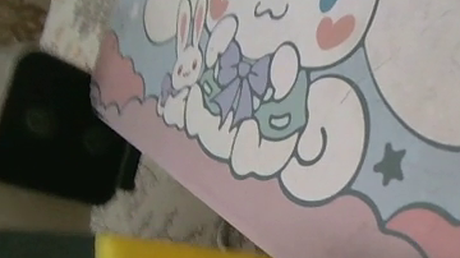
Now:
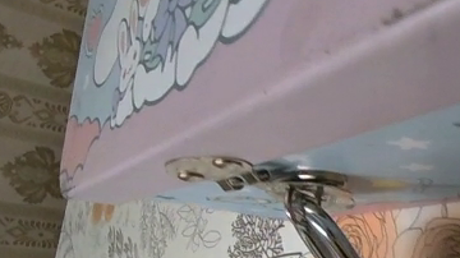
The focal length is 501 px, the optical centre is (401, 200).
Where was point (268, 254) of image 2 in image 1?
hidden
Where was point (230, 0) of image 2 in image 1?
moved
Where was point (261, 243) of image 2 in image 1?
hidden
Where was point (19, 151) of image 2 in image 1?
out of view
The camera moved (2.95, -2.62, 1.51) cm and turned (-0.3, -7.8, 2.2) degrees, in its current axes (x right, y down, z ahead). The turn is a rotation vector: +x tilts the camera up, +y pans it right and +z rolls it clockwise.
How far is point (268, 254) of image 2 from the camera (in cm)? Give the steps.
In image 1: hidden, so can't triangulate
Depth ≈ 19.8 cm
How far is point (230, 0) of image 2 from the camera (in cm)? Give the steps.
In image 1: it moved, so can't triangulate
Depth ≈ 7.0 cm
